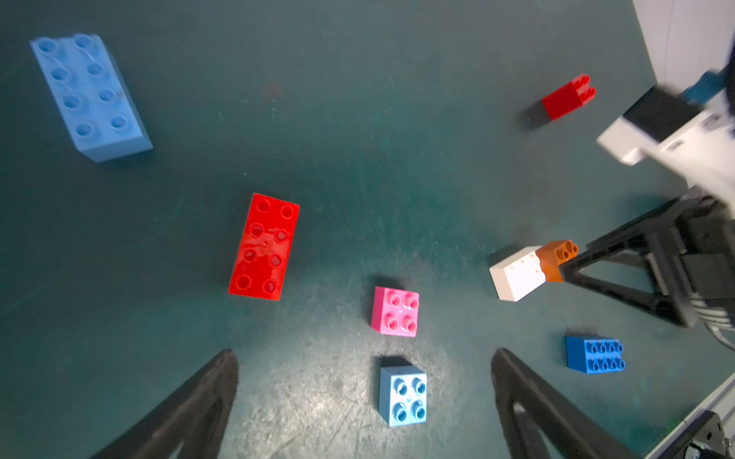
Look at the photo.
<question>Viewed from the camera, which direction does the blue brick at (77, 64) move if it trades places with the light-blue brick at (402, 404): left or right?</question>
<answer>Right.</answer>
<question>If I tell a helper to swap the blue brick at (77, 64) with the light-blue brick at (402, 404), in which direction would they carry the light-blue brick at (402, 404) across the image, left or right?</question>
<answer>Left.</answer>
